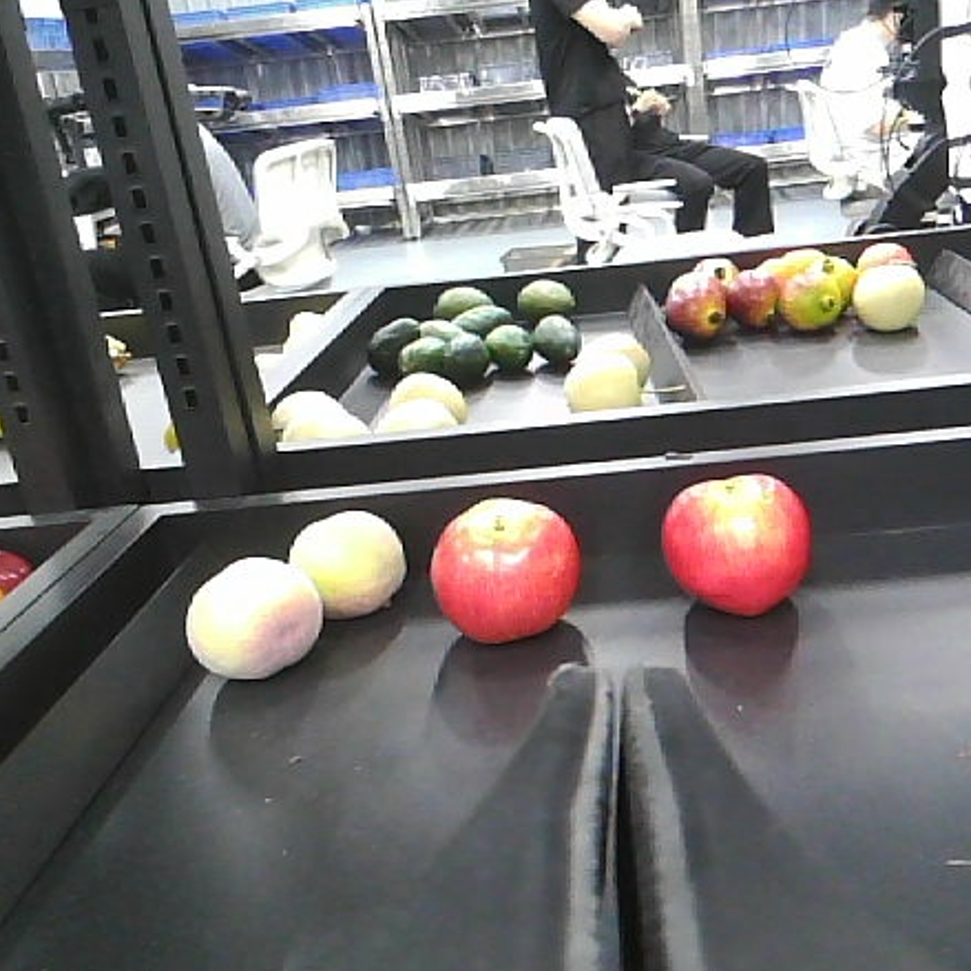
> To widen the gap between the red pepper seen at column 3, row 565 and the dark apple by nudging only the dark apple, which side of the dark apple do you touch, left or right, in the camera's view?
left
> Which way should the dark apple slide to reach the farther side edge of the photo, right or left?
left
